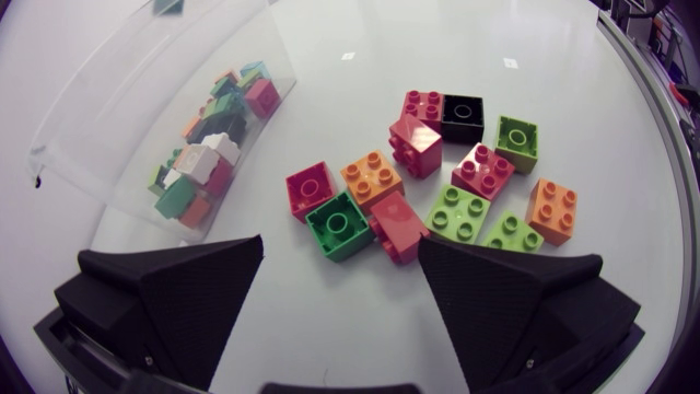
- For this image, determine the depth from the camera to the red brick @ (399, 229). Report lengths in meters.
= 0.124
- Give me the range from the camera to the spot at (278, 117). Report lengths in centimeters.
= 26.3
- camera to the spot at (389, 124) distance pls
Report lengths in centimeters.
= 20.4
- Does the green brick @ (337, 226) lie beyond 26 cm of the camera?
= No.
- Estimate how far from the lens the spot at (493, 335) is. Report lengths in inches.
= 1.9
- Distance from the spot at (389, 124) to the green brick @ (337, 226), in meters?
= 0.102
